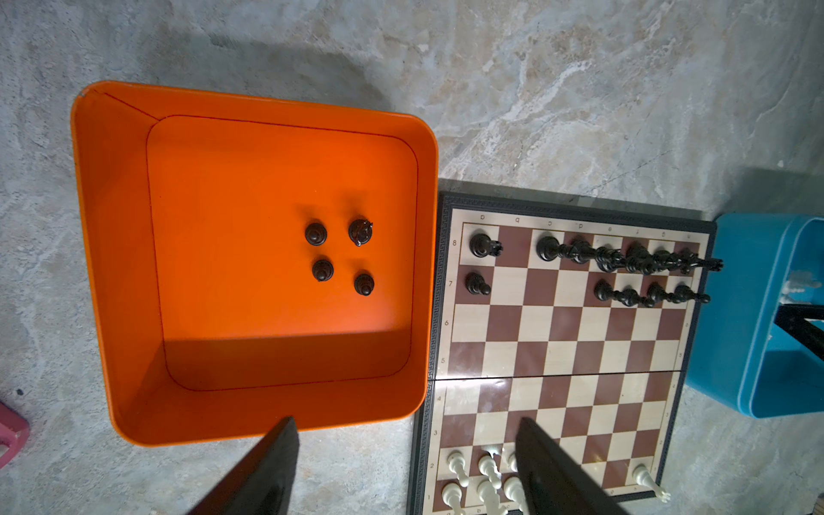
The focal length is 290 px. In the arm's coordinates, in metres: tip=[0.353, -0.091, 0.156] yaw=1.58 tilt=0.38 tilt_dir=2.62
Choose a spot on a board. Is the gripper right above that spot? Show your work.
Board: pixel (556, 356)
Where the gripper would land: (368, 305)
Error right in the picture ≈ 0.171 m
Error up in the picture ≈ -0.054 m
Picture right, in the arm's axes = (cos(yaw), sin(yaw)) = (cos(1.58), sin(1.58)) = (-0.009, 1.000)
Picture up, in the arm's axes = (-sin(yaw), cos(yaw)) = (-1.000, -0.009)
Move = error right · picture right + error up · picture up = 0.171 · (-0.009, 1.000) + (-0.054) · (-1.000, -0.009) = (0.052, 0.171) m
New position = tip + move = (0.353, -0.091) + (0.052, 0.171) = (0.405, 0.080) m
Length of the move = √(0.052² + 0.171²) = 0.179 m
Lined up (within 0.02 m)? 0.179 ≥ 0.02, so no
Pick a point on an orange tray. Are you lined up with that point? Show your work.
Orange tray: pixel (236, 344)
Where the gripper would land: (368, 305)
Error right in the picture ≈ -0.099 m
Error up in the picture ≈ -0.023 m
Picture right, in the arm's axes = (cos(yaw), sin(yaw)) = (cos(1.58), sin(1.58)) = (-0.009, 1.000)
Picture up, in the arm's axes = (-sin(yaw), cos(yaw)) = (-1.000, -0.009)
Move = error right · picture right + error up · picture up = -0.099 · (-0.009, 1.000) + (-0.023) · (-1.000, -0.009) = (0.024, -0.099) m
New position = tip + move = (0.353, -0.091) + (0.024, -0.099) = (0.377, -0.190) m
Length of the move = √(0.024² + (-0.099)²) = 0.102 m
Lined up (within 0.02 m)? 0.102 ≥ 0.02, so no
